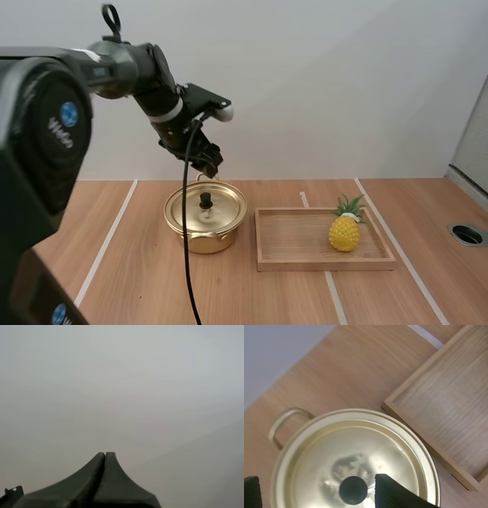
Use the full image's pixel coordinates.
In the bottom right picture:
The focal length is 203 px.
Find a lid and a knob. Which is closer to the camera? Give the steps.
Lid: at (328, 453), depth: about 22.4 cm
Knob: at (353, 490), depth: about 18.2 cm
Compare the depths: 18.2 < 22.4
Closer to the camera: knob
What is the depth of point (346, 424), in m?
0.226
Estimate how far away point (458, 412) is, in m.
0.275
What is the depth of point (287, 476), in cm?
22.1
